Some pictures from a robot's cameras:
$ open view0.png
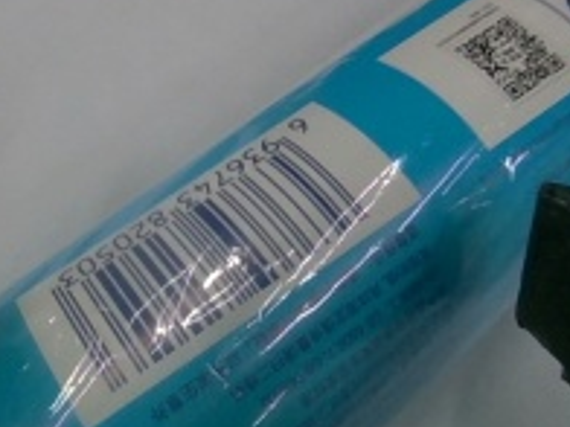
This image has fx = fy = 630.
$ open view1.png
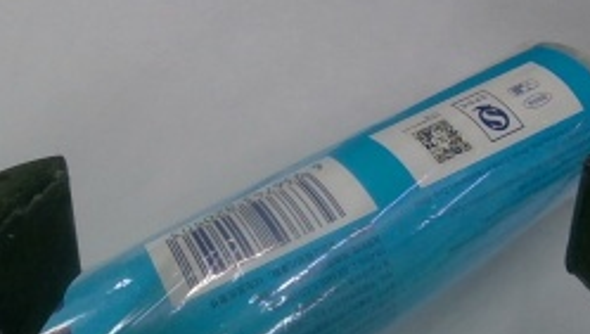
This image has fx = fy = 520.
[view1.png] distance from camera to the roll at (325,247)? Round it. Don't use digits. Fourteen centimetres
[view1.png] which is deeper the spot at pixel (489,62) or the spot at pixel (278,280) The spot at pixel (489,62)
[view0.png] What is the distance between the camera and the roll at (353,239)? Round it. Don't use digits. Ten centimetres
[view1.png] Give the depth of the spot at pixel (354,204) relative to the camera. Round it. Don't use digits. Fourteen centimetres
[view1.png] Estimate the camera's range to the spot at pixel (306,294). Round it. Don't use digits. Thirteen centimetres
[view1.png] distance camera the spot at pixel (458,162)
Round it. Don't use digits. Sixteen centimetres
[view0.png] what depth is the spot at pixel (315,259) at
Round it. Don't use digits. Ten centimetres
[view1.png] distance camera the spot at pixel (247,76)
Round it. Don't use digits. Twenty-six centimetres
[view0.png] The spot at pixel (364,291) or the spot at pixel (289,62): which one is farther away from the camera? The spot at pixel (289,62)
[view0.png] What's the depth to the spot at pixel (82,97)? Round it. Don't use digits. Seventeen centimetres
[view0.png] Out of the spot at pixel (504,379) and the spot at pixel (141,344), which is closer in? The spot at pixel (141,344)
